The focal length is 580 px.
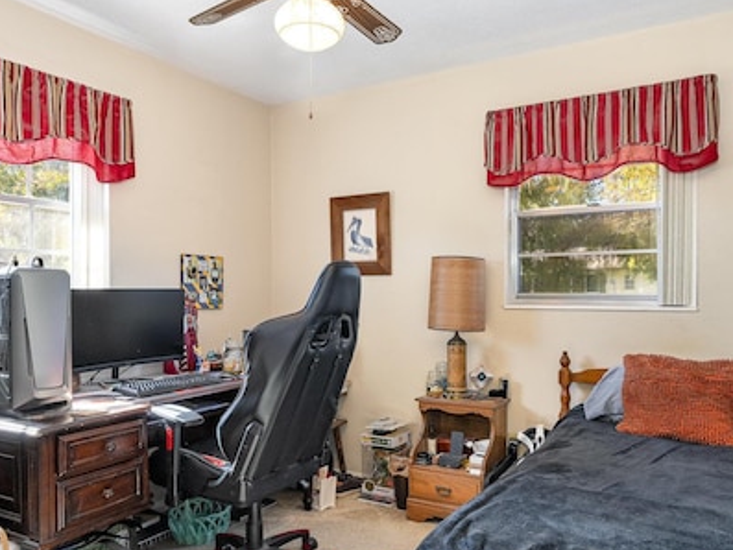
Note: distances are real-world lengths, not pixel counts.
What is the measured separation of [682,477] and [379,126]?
2.80m

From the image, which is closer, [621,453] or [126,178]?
[621,453]

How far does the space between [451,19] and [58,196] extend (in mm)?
2222

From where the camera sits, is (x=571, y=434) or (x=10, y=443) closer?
(x=10, y=443)

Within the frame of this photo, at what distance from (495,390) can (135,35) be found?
2.82 metres

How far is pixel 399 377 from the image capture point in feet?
12.6

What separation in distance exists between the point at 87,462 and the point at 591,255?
2.71 metres

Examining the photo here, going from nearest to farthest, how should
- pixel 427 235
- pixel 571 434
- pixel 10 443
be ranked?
pixel 10 443 < pixel 571 434 < pixel 427 235

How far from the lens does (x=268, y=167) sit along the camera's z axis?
4.36 meters

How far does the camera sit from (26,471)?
2065 mm

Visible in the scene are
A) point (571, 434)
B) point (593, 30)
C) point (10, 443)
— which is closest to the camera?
point (10, 443)

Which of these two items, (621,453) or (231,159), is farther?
(231,159)

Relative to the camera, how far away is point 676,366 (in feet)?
8.89

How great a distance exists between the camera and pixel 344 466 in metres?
3.96

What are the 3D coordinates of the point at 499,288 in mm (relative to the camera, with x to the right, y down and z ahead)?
(803, 84, 3496)

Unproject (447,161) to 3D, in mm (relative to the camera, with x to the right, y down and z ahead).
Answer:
(516, -714, 3690)

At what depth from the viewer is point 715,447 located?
230 centimetres

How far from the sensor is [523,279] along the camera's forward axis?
350cm

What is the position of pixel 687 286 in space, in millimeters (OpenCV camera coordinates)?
(1671, 63, 2994)

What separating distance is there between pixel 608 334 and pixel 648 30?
1642 millimetres

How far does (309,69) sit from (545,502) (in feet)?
9.60

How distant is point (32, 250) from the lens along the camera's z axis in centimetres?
293

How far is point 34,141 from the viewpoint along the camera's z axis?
2.78 meters
